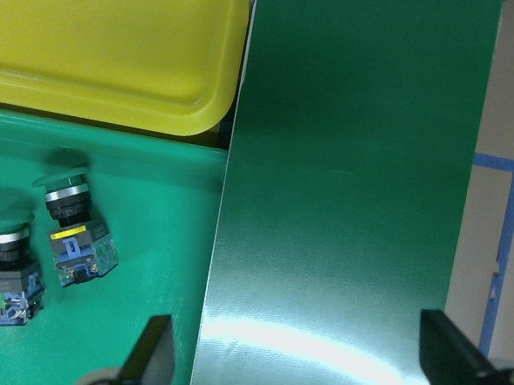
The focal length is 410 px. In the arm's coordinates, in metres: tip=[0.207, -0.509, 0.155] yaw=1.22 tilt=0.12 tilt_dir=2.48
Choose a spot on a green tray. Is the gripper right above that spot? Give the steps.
Green tray: pixel (155, 189)
Where the gripper would land: (278, 270)
Gap right in the picture ~ -0.088 m
Gap up in the picture ~ 0.050 m
Picture right, in the arm's axes = (cos(yaw), sin(yaw)) = (cos(1.22), sin(1.22)) = (0.344, 0.939)
Picture up, in the arm's axes = (-sin(yaw), cos(yaw)) = (-0.939, 0.344)
Move = gap right * picture right + gap up * picture up = -0.088 * (0.344, 0.939) + 0.050 * (-0.939, 0.344) = (-0.077, -0.065) m
Goal = tip + move = (0.207, -0.509) + (-0.077, -0.065) = (0.130, -0.574) m
Distance to move = sqrt((-0.077)**2 + (-0.065)**2) = 0.101 m
Lined up (within 0.02 m)? 0.101 >= 0.02, so no
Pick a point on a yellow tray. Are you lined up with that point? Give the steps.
Yellow tray: pixel (134, 46)
Where the gripper would land: (278, 270)
Gap right in the picture ~ -0.100 m
Gap up in the picture ~ 0.157 m
Picture right, in the arm's axes = (cos(yaw), sin(yaw)) = (cos(1.22), sin(1.22)) = (0.344, 0.939)
Picture up, in the arm's axes = (-sin(yaw), cos(yaw)) = (-0.939, 0.344)
Move = gap right * picture right + gap up * picture up = -0.100 * (0.344, 0.939) + 0.157 * (-0.939, 0.344) = (-0.182, -0.040) m
Goal = tip + move = (0.207, -0.509) + (-0.182, -0.040) = (0.025, -0.549) m
Distance to move = sqrt((-0.182)**2 + (-0.040)**2) = 0.186 m
Lined up (within 0.02 m)? 0.186 >= 0.02, so no
